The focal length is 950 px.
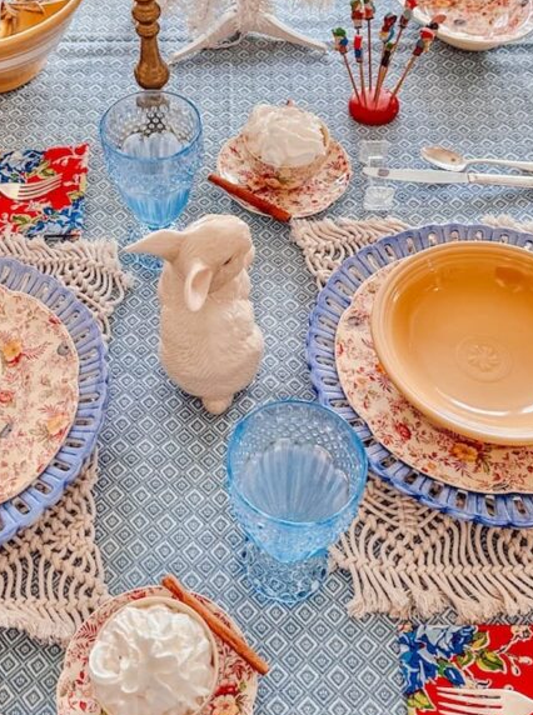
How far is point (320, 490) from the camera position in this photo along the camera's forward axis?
80 cm

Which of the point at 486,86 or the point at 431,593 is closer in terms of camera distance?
the point at 431,593

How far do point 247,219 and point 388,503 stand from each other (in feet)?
1.16

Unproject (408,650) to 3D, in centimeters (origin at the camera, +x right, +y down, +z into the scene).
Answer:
(11, 22, 75)

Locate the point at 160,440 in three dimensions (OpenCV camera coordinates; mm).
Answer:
(-94, 73, 853)

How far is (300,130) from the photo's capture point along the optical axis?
3.27 ft

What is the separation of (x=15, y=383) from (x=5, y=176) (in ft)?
0.99

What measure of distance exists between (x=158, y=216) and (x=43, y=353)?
0.21 metres

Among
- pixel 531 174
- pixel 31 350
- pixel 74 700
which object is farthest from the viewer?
pixel 531 174

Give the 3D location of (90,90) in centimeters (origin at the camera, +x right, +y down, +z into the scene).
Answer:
(-22, -33, 114)

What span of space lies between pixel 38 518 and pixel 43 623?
0.08 m

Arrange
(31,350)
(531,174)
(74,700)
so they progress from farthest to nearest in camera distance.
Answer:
(531,174) > (31,350) > (74,700)

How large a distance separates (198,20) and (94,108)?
0.17 meters

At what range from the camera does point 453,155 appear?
1064 mm

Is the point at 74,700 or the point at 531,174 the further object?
the point at 531,174

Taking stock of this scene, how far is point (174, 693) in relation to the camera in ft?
2.16

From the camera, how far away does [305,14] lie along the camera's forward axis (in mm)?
1234

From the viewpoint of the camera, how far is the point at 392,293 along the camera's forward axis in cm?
87

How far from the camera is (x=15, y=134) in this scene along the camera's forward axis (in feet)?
3.56

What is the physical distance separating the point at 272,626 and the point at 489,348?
12.7 inches

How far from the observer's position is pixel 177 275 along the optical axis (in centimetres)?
79

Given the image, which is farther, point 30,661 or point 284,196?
point 284,196

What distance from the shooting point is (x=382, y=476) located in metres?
0.81
